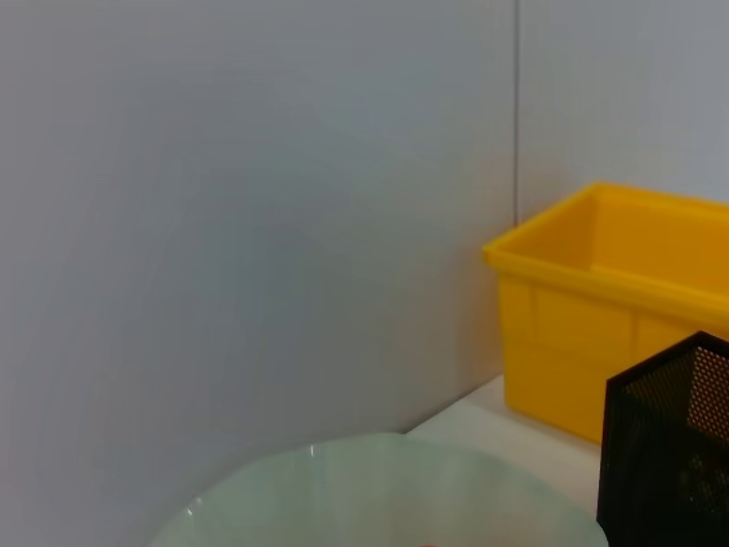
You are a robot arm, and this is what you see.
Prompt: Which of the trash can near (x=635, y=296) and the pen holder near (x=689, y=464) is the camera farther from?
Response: trash can

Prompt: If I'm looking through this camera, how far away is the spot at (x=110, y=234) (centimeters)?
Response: 34.5

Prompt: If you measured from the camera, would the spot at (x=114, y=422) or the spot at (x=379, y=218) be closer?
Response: spot at (x=114, y=422)

